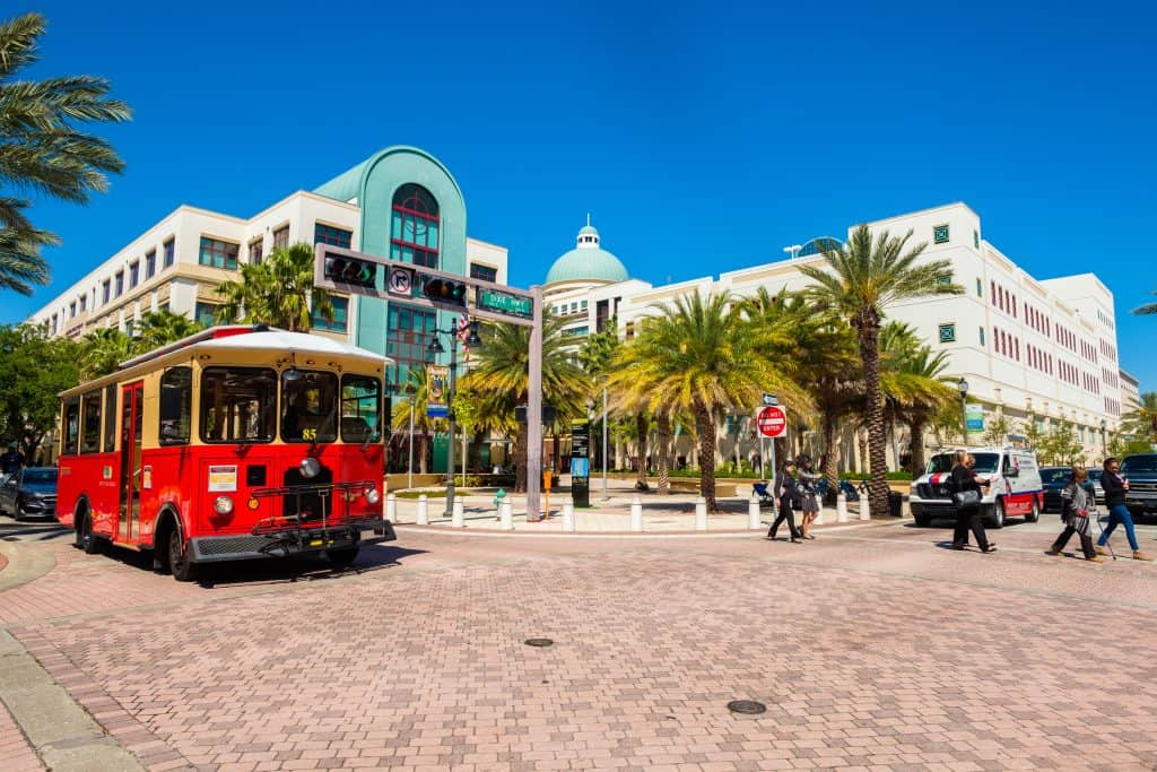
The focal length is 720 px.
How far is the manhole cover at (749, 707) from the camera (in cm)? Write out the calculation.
Edge pixels: (726, 706), (767, 709)
Actual size ~ 28.0 cm
Size in pixels = sqrt((767 - 726)**2 + (709 - 706)**2) = 41 px
Distance = focal length * actual size / size in pixels = 720 * 28.0 / 41 = 491.7 cm
